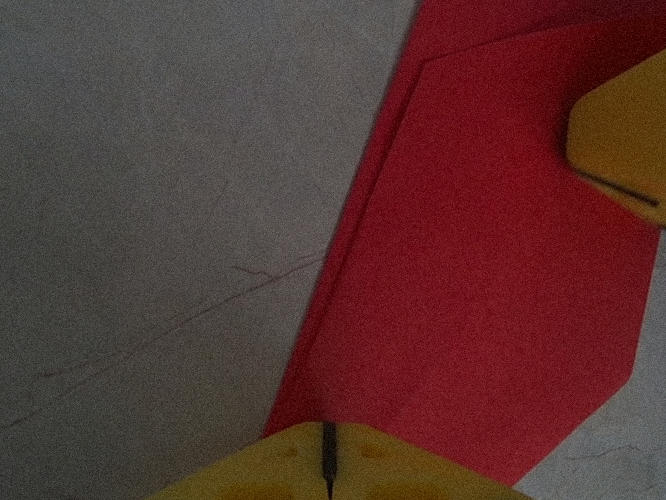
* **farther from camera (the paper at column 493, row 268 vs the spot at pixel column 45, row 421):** the paper at column 493, row 268
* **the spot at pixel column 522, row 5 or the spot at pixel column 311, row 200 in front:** the spot at pixel column 311, row 200
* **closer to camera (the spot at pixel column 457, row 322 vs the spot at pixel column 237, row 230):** the spot at pixel column 237, row 230
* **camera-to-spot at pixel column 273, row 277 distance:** 0.088 meters
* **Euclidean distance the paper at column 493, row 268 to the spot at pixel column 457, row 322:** 0.015 meters
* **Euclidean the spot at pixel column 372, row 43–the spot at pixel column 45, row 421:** 0.082 meters
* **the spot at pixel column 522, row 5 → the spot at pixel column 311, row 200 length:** 0.065 meters
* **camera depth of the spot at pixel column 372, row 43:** 0.095 meters
